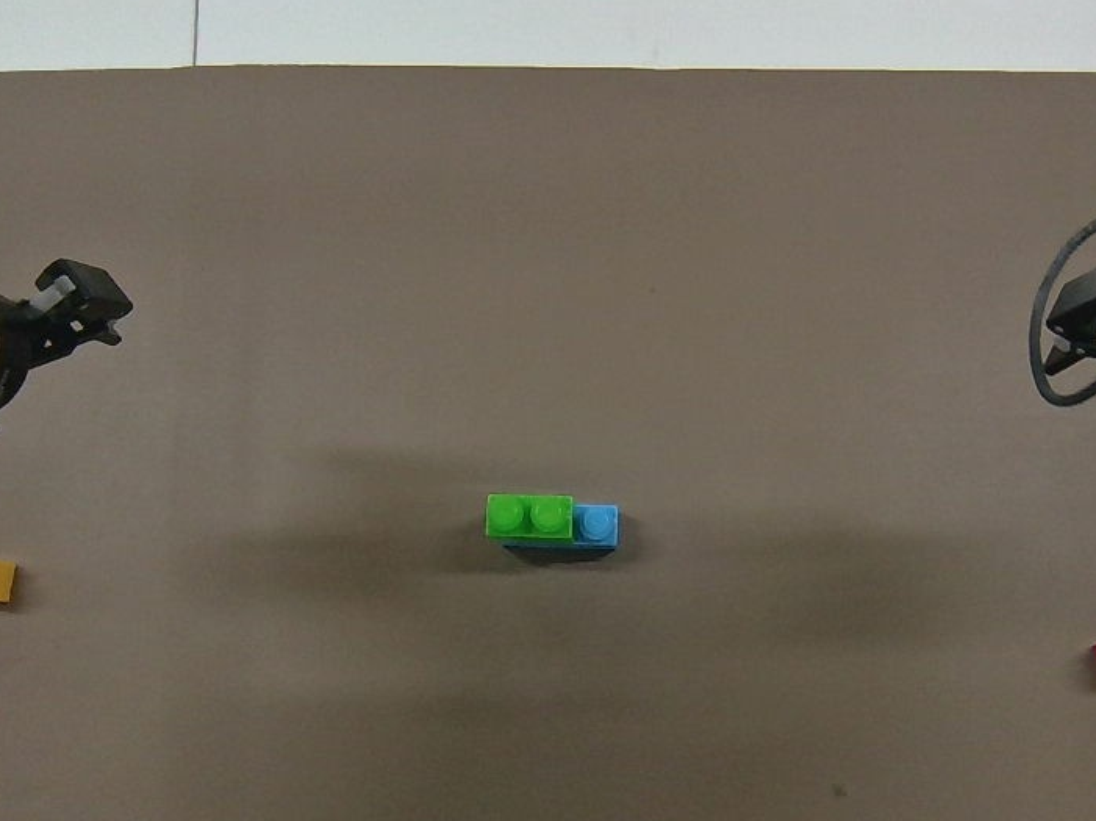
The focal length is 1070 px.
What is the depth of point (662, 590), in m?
0.852
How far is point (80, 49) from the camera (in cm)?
90.9
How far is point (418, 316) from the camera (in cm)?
87.9
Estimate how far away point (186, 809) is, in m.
0.828
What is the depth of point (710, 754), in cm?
84.0
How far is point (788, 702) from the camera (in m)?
0.843
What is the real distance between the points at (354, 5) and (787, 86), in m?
0.374
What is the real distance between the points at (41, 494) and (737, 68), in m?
0.668
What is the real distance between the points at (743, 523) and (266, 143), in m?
0.506
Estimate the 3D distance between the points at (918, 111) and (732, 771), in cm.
56.4
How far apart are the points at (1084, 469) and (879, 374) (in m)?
0.181
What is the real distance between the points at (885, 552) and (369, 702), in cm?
42.7
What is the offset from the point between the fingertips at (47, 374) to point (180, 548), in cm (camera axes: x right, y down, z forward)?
0.7, 11.3, 17.8
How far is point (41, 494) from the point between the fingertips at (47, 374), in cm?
22.6
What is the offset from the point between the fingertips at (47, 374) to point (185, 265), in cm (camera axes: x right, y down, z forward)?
-0.2, -11.8, 20.8
